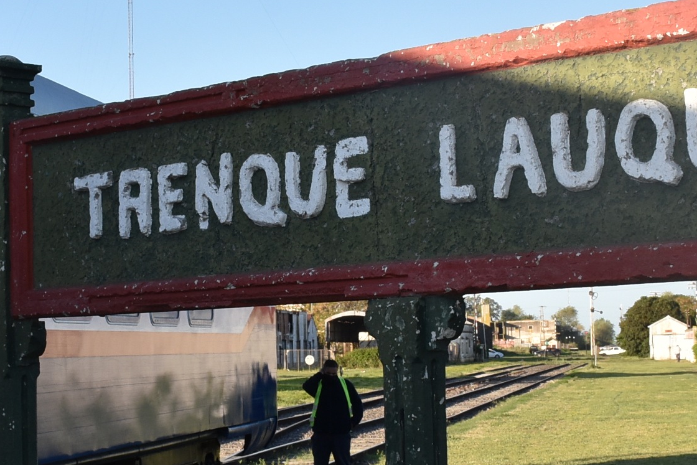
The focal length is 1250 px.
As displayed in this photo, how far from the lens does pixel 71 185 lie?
4.71 meters

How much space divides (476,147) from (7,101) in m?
2.06

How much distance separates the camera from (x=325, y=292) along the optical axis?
4062mm

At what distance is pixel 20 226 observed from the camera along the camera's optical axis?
4.79 meters

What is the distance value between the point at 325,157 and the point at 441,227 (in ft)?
1.58

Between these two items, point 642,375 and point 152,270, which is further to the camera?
point 642,375

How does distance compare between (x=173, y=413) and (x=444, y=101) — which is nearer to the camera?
(x=444, y=101)

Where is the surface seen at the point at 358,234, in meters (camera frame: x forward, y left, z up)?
(4.05, -0.03, -0.01)

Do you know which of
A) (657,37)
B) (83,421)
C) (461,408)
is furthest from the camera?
(461,408)

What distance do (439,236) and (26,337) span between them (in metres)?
1.77

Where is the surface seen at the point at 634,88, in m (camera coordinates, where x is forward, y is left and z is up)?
(3.60, -0.82, 0.41)

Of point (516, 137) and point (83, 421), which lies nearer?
point (516, 137)

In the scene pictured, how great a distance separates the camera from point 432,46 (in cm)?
396

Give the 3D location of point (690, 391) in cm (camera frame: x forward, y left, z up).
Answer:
(3447, -937, -437)

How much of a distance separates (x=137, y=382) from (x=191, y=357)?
126 cm

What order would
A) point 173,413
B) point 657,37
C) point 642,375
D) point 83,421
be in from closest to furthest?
point 657,37
point 83,421
point 173,413
point 642,375

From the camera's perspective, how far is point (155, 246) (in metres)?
4.50

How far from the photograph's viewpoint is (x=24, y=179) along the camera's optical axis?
4819 mm

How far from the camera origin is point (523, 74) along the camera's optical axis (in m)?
3.79

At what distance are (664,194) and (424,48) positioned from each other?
0.92 m

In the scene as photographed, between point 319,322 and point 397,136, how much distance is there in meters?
64.0

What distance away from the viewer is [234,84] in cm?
428

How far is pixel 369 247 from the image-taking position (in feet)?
13.2
